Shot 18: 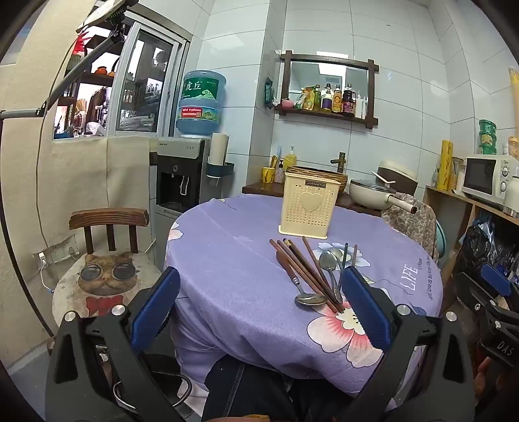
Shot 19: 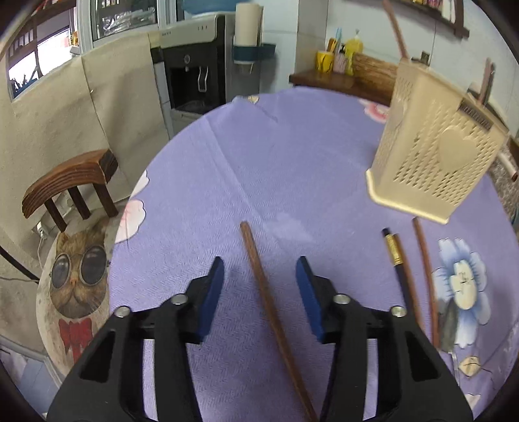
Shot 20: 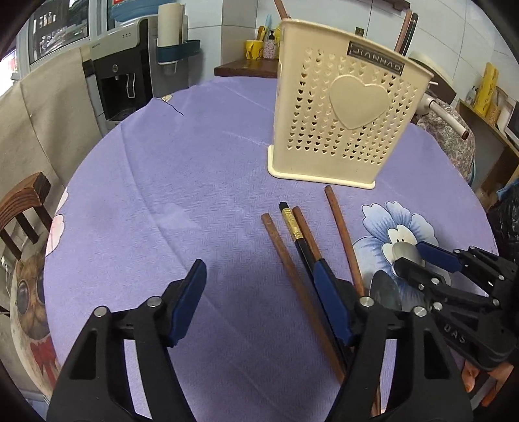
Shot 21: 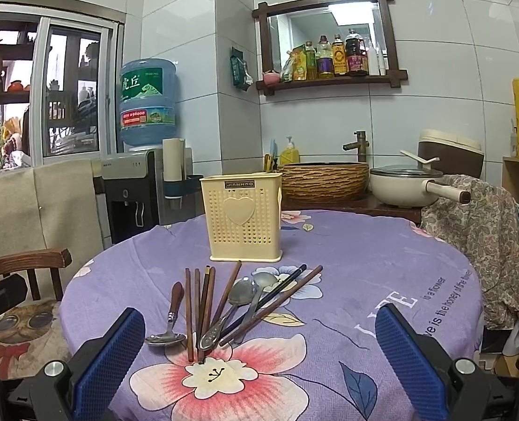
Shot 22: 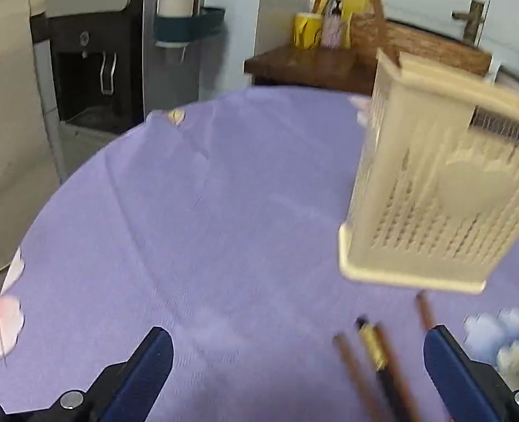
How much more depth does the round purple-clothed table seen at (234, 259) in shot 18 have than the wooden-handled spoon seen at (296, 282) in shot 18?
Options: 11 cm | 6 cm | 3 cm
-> 6 cm
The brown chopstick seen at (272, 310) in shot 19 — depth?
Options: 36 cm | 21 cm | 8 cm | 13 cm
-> 13 cm
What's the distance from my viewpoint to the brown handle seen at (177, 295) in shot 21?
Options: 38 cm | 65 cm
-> 38 cm
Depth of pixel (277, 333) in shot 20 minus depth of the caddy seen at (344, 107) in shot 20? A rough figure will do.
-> -3 cm
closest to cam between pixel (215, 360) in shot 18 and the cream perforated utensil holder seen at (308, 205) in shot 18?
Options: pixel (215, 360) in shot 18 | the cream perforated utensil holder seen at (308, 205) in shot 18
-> pixel (215, 360) in shot 18
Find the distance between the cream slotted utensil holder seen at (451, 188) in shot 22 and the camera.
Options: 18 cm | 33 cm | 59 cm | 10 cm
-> 18 cm
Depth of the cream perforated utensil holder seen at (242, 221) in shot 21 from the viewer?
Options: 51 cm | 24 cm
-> 51 cm
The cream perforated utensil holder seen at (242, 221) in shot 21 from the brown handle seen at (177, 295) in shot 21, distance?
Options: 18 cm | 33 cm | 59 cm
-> 18 cm
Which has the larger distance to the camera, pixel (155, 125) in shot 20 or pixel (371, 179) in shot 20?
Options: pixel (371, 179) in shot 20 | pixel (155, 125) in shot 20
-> pixel (155, 125) in shot 20
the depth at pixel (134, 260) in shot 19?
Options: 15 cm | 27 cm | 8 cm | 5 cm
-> 15 cm
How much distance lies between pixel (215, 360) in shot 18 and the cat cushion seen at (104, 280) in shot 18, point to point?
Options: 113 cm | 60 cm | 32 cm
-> 32 cm
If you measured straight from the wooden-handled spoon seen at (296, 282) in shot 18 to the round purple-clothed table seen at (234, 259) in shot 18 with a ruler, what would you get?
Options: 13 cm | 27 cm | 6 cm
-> 13 cm
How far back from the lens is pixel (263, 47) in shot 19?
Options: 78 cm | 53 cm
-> 53 cm
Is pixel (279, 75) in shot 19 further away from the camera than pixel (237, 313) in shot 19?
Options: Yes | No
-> Yes
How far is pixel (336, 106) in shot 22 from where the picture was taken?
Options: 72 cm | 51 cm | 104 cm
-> 51 cm
